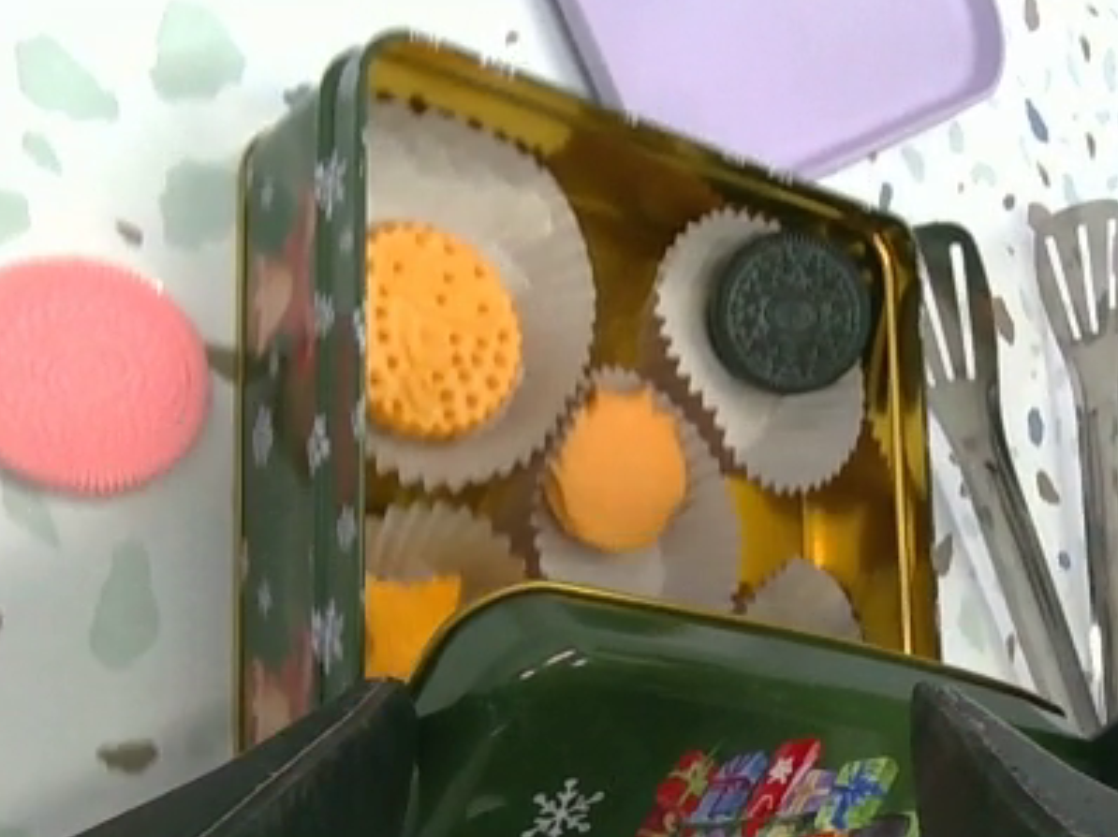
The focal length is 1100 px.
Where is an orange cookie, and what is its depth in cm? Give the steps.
Location: (442, 324)
Endpoints: (443, 231), (443, 439)
Span in the image = 439 - 231 = 208 px
Physical span ≈ 4.7 cm
Distance from the camera = focal length × physical span / span in the image = 1100 × 4.7 / 208 = 24.9 cm
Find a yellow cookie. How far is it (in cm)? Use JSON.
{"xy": [405, 613], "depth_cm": 22.9}
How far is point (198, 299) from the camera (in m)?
0.22
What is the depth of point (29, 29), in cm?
20.6
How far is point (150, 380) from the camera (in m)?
0.21
